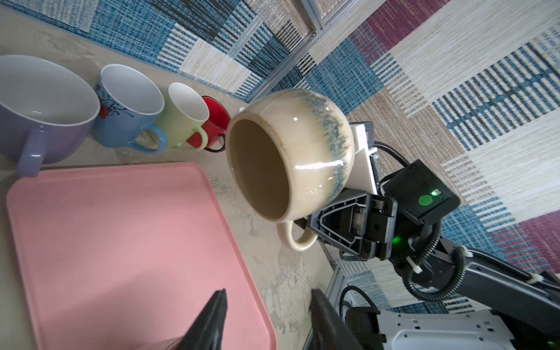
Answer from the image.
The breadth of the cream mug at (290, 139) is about 10.5 centimetres.
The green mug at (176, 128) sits 35.7 centimetres from the camera.
